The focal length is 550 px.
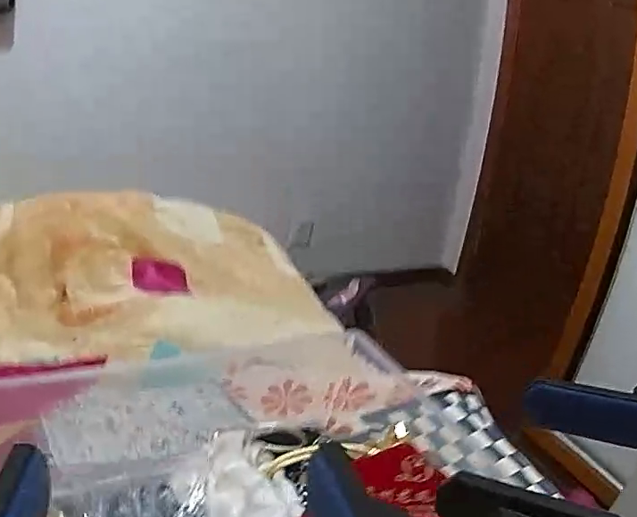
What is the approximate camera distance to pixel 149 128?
1554 millimetres

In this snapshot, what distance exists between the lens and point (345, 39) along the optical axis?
6.065 feet

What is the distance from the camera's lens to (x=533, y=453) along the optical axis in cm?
151.0

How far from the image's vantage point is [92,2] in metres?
1.31

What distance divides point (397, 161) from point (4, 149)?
148.5 centimetres

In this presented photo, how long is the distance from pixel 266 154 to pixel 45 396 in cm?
166.7

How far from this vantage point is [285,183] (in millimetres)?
1927

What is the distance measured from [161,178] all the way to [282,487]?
154.6 centimetres

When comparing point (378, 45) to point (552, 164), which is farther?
point (552, 164)

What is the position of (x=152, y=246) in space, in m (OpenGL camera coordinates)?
(-0.247, 0.020, -0.794)

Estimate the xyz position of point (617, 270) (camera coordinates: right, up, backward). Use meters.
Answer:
(0.810, -0.009, -1.310)

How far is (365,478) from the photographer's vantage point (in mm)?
213

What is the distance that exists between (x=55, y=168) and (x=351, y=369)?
138.0cm

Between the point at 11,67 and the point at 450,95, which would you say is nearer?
the point at 11,67

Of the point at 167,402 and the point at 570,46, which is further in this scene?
the point at 570,46

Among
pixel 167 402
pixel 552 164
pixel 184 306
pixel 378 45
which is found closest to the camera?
pixel 167 402

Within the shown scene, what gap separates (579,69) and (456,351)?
1.22 meters

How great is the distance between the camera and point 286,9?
166.8cm

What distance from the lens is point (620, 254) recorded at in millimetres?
1305

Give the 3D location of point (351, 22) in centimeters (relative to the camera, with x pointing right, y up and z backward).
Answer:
(15.2, 83.4, -183.4)

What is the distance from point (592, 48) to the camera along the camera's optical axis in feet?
6.09

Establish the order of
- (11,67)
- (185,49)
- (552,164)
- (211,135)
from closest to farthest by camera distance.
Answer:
(11,67), (185,49), (211,135), (552,164)

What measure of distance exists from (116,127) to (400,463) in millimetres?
1489
